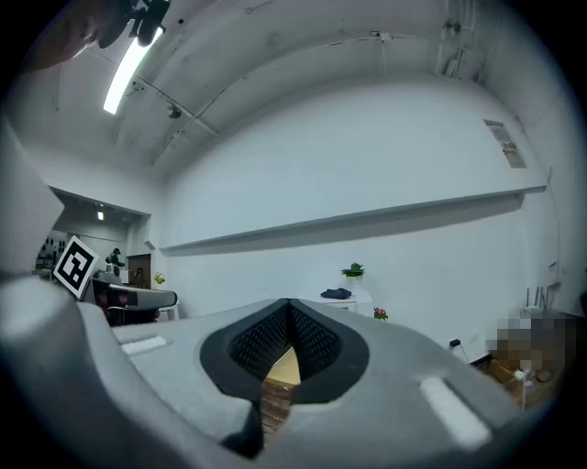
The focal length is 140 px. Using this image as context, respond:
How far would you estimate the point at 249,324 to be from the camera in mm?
63

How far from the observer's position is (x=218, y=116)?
1.514m

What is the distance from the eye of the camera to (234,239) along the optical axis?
4.627 feet

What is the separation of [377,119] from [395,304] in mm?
1425

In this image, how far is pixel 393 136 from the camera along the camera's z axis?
2.539ft

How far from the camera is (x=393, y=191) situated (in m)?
0.740

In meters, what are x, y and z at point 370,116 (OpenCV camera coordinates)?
(0.658, -0.973, 0.864)

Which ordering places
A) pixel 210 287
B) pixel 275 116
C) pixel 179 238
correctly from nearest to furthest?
pixel 275 116 → pixel 210 287 → pixel 179 238

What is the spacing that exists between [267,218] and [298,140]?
75.0 cm

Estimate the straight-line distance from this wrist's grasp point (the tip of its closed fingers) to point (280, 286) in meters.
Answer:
1.093

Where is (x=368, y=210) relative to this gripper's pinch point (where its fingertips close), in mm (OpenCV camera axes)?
(486, -193, 687)

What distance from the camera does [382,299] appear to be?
2.618 feet

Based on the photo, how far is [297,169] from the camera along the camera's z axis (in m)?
1.044

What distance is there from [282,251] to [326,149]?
89.9 centimetres

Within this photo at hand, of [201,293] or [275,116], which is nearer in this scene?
[275,116]

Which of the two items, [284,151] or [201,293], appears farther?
[201,293]

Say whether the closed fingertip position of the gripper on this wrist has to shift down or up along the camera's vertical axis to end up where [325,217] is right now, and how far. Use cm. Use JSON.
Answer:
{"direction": "up", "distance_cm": 15.4}

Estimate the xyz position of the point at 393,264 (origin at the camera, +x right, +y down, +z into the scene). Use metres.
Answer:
(0.700, 0.216, 0.809)

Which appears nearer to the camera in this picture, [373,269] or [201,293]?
[373,269]

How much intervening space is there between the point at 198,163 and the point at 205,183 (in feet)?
2.040

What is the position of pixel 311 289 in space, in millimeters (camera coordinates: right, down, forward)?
(153, 440, 1013)

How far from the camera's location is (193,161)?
193.9cm

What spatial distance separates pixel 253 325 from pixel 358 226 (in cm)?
102.3

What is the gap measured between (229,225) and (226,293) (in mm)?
748

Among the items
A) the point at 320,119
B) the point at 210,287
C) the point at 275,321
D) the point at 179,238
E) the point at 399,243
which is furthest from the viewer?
the point at 179,238

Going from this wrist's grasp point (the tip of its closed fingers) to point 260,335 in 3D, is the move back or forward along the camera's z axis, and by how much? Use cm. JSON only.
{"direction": "back", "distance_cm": 4.0}

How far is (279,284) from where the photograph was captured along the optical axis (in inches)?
44.35
